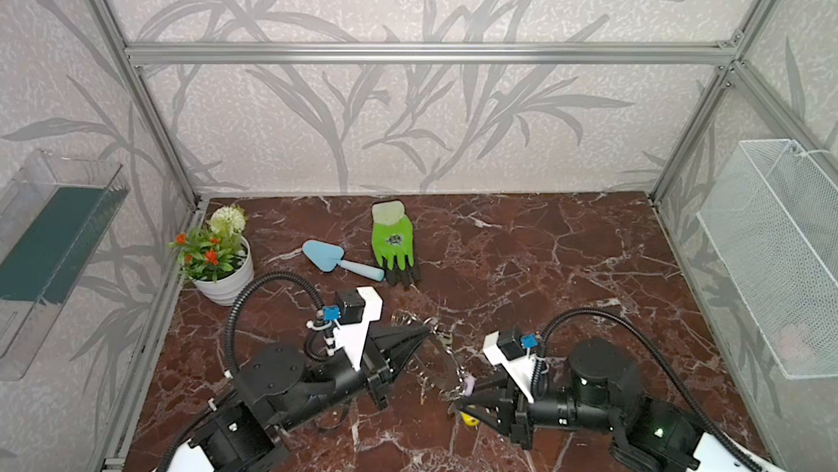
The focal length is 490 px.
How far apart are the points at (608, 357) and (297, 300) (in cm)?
66.8
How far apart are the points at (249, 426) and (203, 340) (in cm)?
49.9
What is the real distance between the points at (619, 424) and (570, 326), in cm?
45.2
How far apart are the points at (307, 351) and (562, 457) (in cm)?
52.6
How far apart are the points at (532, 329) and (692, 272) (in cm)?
44.4
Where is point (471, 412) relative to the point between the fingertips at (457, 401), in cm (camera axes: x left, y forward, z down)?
-1.8, -1.7, 1.0
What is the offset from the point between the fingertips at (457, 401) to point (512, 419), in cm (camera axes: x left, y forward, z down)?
-6.5, -5.0, 0.6
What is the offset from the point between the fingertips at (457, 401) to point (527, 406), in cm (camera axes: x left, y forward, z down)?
-7.8, -7.4, -1.9
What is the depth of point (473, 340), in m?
0.979
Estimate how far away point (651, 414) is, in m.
0.571
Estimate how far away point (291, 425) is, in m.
0.555
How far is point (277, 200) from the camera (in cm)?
123.2
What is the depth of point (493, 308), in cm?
102.8
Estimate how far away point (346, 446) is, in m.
0.851
